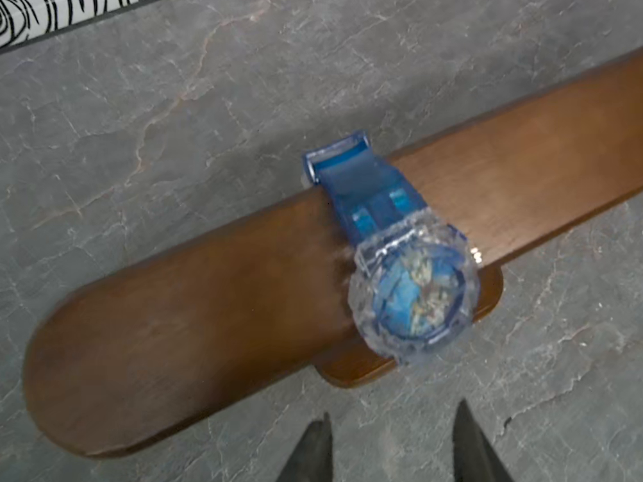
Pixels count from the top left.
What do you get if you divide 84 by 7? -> Dividing 84 by 7 gives 12.
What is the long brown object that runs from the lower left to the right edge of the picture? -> A smooth wooden piece with a rounded end
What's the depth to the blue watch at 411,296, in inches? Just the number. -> 4.5
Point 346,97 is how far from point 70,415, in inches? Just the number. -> 10.8
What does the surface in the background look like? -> It is a grey, marble-like surface with thin, pale veins.
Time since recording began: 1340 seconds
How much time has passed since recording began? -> 1340 seconds have passed since recording began.
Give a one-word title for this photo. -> Wristwatch
